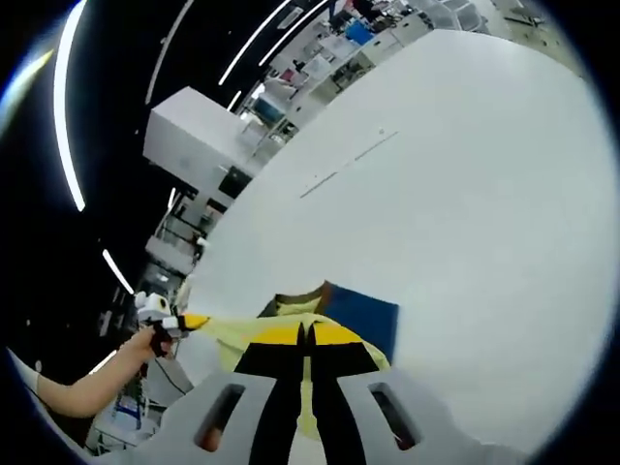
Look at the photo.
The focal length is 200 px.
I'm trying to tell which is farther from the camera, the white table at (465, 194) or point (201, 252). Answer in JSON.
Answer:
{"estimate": "point (201, 252)"}
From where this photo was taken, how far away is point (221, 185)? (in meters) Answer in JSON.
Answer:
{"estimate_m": 2.700}
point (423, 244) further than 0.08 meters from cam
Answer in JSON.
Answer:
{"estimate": true}
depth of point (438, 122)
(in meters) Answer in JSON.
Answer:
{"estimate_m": 0.248}
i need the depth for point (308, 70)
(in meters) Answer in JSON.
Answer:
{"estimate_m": 1.671}
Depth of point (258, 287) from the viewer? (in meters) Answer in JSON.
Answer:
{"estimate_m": 0.466}
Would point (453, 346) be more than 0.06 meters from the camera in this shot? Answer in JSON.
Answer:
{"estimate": true}
